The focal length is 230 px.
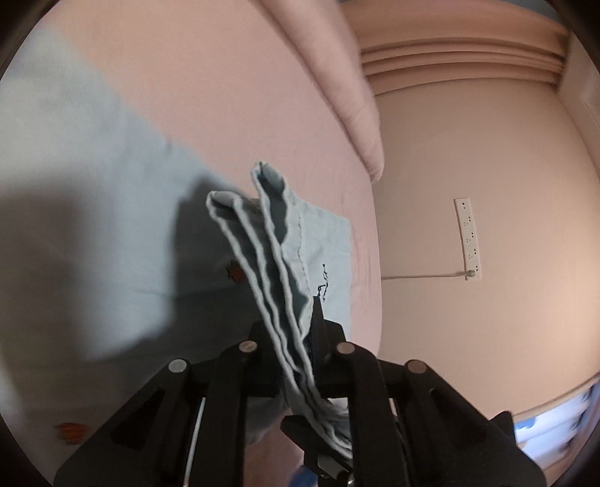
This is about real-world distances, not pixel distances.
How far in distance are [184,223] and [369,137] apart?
0.667m

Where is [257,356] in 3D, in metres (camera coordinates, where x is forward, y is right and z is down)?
(0.079, -0.016, 0.042)

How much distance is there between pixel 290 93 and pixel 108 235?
0.344 metres

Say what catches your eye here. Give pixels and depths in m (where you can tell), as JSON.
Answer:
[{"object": "power strip", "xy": [467, 236], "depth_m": 0.974}, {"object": "pants", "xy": [75, 225]}]

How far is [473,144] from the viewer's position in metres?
0.991

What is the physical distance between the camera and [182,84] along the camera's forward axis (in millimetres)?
140

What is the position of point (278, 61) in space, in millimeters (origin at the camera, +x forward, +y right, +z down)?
(292, -38, -301)

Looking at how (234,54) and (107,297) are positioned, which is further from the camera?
(234,54)

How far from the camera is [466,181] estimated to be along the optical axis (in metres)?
1.001

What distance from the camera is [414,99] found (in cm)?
118.4

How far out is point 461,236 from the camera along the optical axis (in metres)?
0.989

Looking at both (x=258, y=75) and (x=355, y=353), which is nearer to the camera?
(x=355, y=353)

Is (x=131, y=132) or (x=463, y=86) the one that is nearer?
(x=131, y=132)

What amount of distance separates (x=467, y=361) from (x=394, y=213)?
3.000 ft

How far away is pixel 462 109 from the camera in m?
1.028

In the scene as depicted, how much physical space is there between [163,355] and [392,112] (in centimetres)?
161.8

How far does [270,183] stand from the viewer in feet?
0.348

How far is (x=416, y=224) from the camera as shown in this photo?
3.641 ft
